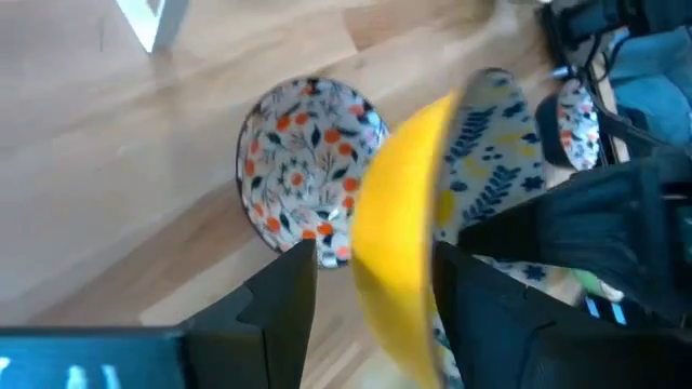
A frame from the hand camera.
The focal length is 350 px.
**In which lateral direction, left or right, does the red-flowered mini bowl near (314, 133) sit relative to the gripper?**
Left

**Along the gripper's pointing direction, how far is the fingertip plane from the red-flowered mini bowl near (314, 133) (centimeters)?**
16.5 cm

